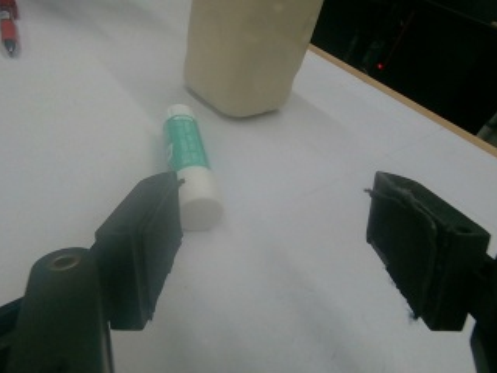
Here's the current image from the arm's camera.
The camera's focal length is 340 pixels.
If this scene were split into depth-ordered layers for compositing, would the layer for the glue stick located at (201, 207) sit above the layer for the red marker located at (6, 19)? Yes.
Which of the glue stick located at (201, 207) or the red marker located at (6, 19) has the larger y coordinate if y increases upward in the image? The red marker.
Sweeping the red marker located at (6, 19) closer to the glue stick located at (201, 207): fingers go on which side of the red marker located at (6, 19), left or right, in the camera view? Left.
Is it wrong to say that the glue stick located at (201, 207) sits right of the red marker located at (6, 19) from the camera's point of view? No.
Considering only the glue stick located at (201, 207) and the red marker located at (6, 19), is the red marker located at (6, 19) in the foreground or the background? The background.
